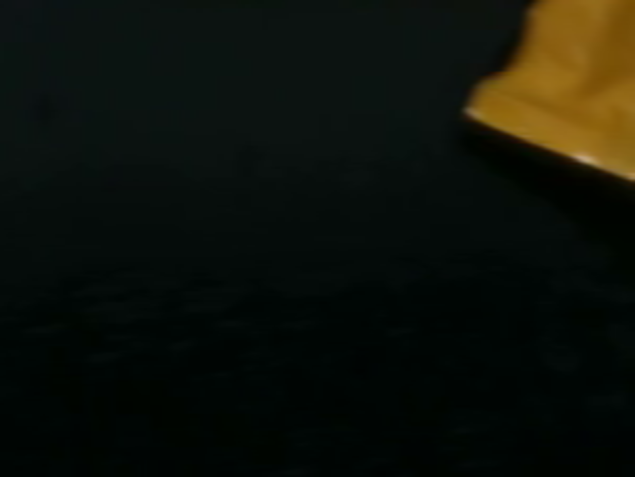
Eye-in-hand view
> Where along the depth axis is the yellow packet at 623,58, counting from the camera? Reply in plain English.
The distance between the lens and the yellow packet at 623,58 is 14.6 inches.
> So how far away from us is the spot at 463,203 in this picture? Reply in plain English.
In camera coordinates, the spot at 463,203 has a depth of 14.6 inches.
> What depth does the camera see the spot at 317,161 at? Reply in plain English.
The spot at 317,161 sits 14.4 inches from the camera.
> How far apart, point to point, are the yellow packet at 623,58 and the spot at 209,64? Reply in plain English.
A string stretched from the yellow packet at 623,58 to the spot at 209,64 would measure 4.7 inches.
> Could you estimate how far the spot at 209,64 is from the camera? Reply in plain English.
The distance between the lens and the spot at 209,64 is 14.6 inches.
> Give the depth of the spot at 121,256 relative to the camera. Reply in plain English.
The range from the camera to the spot at 121,256 is 13.7 inches.
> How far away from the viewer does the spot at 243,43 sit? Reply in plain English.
The camera depth at the spot at 243,43 is 14.7 inches.
